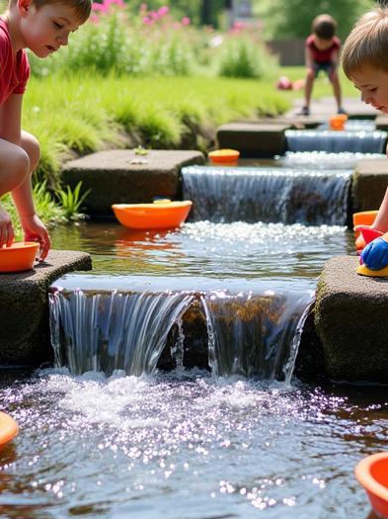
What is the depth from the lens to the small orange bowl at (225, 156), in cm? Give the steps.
Edge pixels: (207, 155), (240, 155)
Real span parallel to the image plane ≈ 26.8 cm
Span in pixels = 240 - 207 = 33 px
Focal length ≈ 950 px
Depth = focal length · real span / span in pixels = 950 · 26.8 / 33 = 771.5 cm
